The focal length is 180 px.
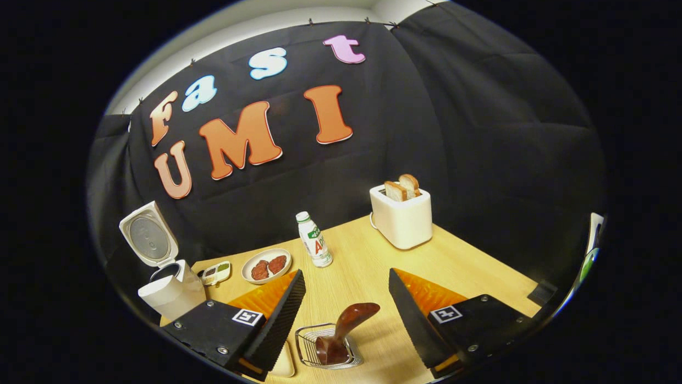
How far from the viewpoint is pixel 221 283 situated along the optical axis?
1.541ft

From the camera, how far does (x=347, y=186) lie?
778 mm

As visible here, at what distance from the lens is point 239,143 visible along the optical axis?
2.112 feet

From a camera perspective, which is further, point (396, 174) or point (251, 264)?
point (396, 174)

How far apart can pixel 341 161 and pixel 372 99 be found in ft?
1.18

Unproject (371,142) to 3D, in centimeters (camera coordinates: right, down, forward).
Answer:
(13.3, -24.5, 74.3)

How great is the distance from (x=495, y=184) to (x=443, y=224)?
0.41 m

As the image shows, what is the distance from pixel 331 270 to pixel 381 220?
0.23 m

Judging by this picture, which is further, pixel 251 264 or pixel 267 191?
pixel 267 191

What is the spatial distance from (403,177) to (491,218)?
0.53 metres

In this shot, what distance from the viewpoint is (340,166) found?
75.0 cm

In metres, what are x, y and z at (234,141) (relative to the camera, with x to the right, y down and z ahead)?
(-0.463, -0.250, 0.635)

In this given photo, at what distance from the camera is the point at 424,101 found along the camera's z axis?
682 mm

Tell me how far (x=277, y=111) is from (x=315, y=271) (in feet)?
2.29

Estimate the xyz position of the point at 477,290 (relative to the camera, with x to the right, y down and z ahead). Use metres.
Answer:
(0.280, 0.229, 0.224)

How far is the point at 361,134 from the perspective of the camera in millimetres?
726

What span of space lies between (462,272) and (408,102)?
0.79 m

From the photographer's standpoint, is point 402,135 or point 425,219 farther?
point 402,135

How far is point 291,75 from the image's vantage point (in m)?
0.60

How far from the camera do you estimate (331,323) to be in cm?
26.9

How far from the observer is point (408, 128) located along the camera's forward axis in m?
0.72
